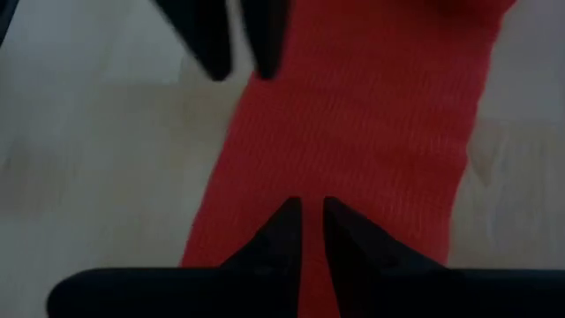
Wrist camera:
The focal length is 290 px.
Depth estimate for the point at [106, 34], please. Tell me briefly. -> Maybe 160 millimeters.
Guess how far the point at [508, 264] is from the lens. Answer in a sentence. -> The depth is 106 millimeters.
How far is the point at [222, 232] from me, looking through this camera? Tell me briefly. -> Estimated at 122 millimeters.
i need the depth for the point at [106, 165]
Answer in a sentence. -> I'd say 140 millimeters.
Give me the depth of the point at [24, 268]. Answer in a sentence. -> I'd say 132 millimeters.
Is the camera closer to the point at [417, 254] than to the point at [161, 90]? -> yes
Q: distance between the point at [161, 90] and the point at [106, 34]? Tell me briefly. -> approx 54 millimeters
